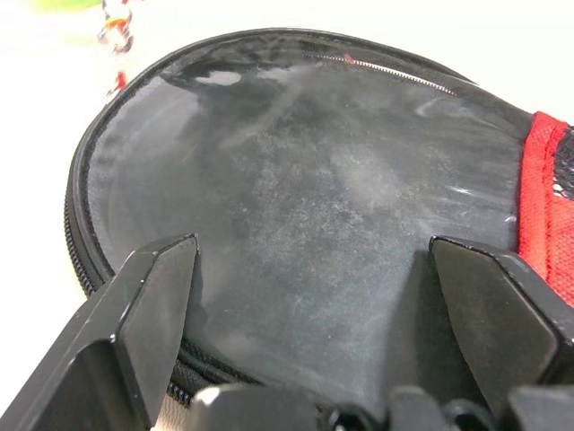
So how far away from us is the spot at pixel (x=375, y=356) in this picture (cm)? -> 9.6
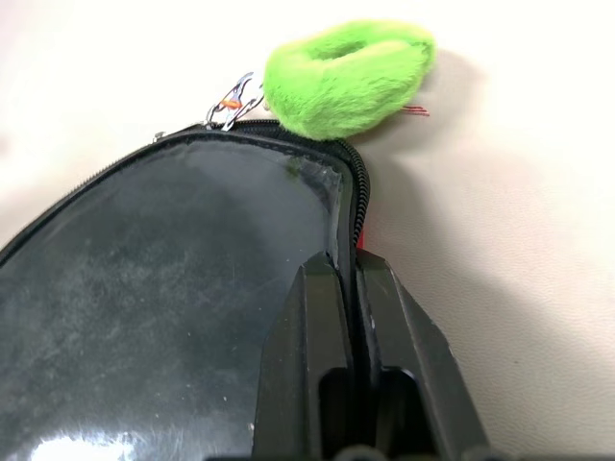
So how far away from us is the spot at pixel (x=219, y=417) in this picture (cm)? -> 8.9
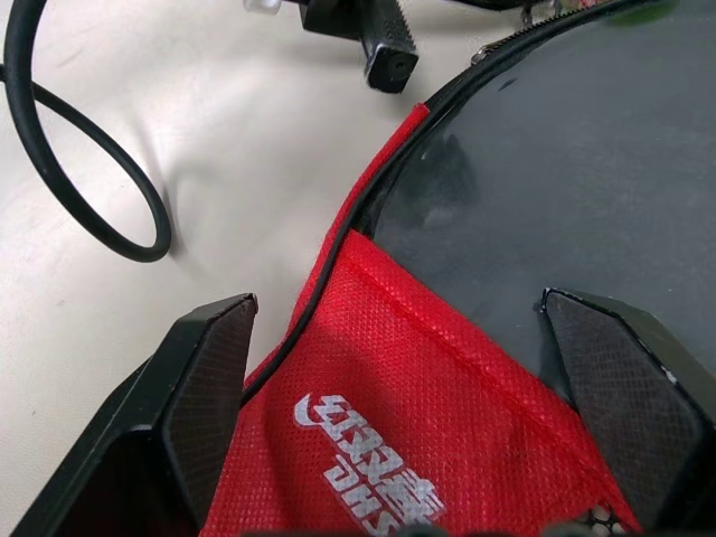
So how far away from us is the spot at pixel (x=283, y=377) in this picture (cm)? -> 11.1
